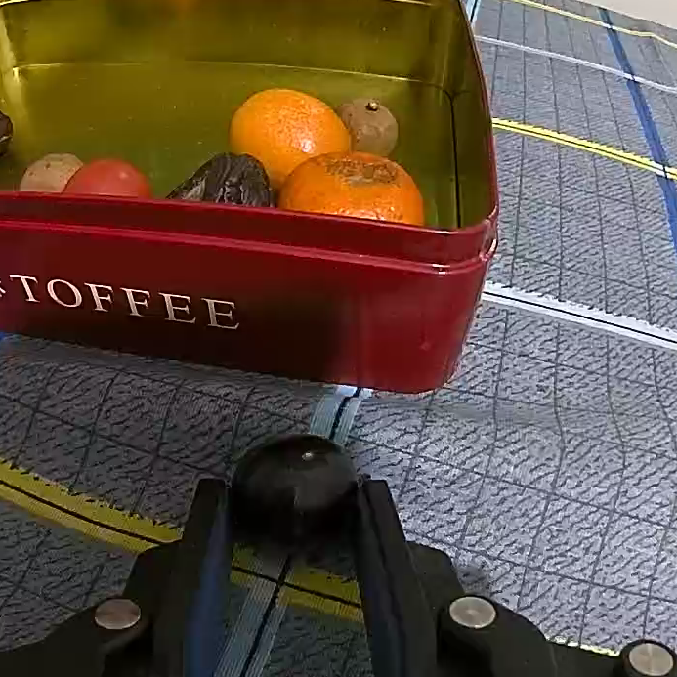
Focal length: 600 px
Input: If someone denied that the brown fruit at 372,126 is farther from the camera than the dark round fruit at 296,487, would they be wrong or right?
Output: wrong
Input: If you ran a tape measure from the lens to each object, which of the dark round fruit at 296,487 or the brown fruit at 372,126 would give the smaller reading?
Output: the dark round fruit
